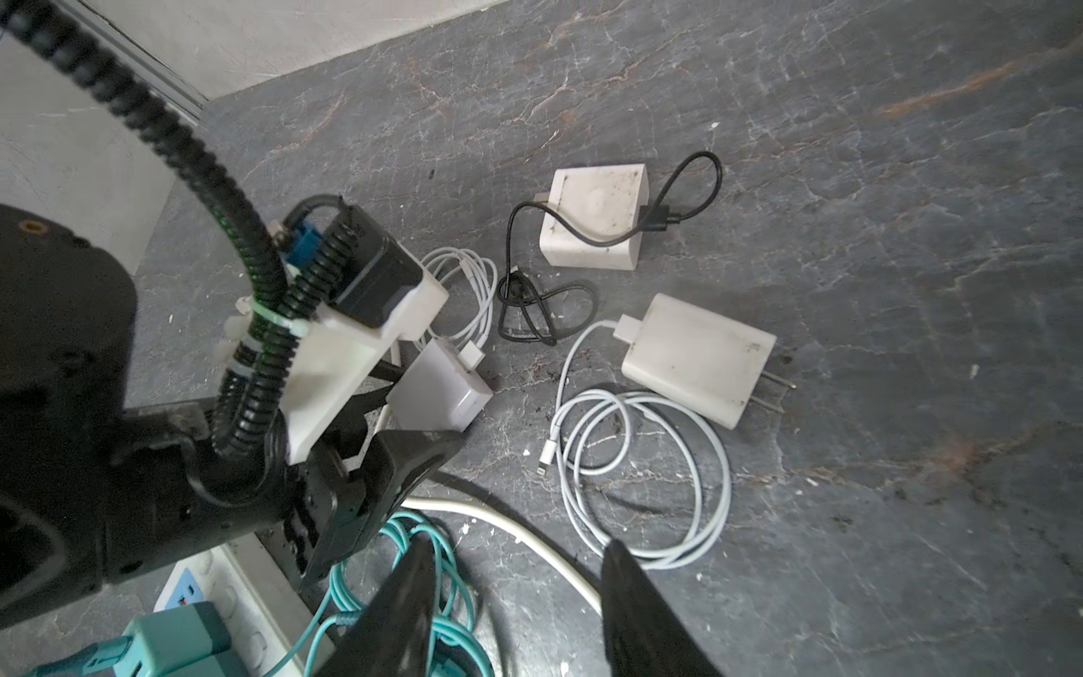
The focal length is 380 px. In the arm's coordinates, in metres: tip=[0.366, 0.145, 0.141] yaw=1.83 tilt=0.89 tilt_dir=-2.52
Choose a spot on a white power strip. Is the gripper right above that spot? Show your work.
White power strip: at (234, 576)
Where the gripper would land: (609, 515)
Error right in the picture ≈ -0.259 m
Error up in the picture ≈ -0.042 m
Picture right, in the arm's axes = (cos(yaw), sin(yaw)) = (cos(1.83), sin(1.83)) = (-0.256, 0.967)
Picture up, in the arm's axes = (-sin(yaw), cos(yaw)) = (-0.967, -0.256)
Move = error right × picture right + error up × picture up = -0.259 × (-0.256, 0.967) + (-0.042) × (-0.967, -0.256) = (0.107, -0.240) m
New position = tip + move = (0.366, 0.145) + (0.107, -0.240) = (0.473, -0.095) m
Distance to move = √(0.107² + (-0.240)²) = 0.263 m
Lined up (within 0.02 m)? 0.263 ≥ 0.02, so no
